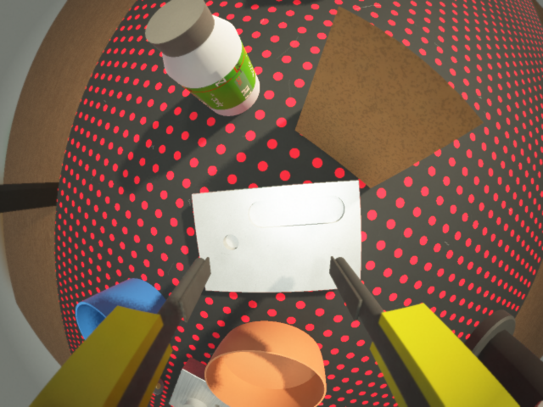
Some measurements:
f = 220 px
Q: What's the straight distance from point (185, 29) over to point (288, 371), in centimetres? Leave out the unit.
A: 25.4
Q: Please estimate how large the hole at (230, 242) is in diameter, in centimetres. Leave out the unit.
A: 1.1
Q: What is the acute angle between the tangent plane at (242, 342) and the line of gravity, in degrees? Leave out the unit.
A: 1
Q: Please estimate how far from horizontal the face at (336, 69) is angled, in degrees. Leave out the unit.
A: 70
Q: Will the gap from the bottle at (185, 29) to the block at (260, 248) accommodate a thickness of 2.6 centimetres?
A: Yes.
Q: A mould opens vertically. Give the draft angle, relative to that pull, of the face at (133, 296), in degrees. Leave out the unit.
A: 3
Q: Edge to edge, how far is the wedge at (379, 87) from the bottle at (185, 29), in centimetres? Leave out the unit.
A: 3.7
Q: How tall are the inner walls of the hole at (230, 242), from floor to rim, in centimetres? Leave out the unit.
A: 0.6
